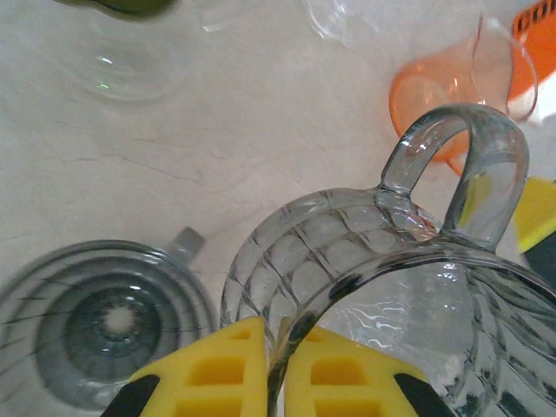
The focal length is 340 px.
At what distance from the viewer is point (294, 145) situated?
29.0 cm

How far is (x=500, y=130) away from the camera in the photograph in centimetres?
9.1

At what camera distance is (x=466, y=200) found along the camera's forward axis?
94mm

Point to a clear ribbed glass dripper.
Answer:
[365, 261]

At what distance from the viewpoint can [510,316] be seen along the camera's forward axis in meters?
0.111

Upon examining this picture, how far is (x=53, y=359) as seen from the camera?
213 mm

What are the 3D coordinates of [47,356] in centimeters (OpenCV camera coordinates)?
(-14.2, 9.2, 21.2)

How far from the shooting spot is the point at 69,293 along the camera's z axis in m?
0.218

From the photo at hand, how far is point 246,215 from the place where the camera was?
269 millimetres

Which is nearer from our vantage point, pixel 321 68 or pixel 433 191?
pixel 321 68

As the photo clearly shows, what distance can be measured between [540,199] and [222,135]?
20.7 cm

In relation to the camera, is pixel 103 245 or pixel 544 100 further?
pixel 544 100

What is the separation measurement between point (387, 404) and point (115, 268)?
0.213 meters

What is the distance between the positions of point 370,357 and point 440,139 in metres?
0.083

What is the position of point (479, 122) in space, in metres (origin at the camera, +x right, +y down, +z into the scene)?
(0.058, -0.025, 0.095)

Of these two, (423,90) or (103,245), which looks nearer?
(103,245)

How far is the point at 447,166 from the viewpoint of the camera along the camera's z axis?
347 mm

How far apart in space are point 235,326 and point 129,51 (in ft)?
0.801
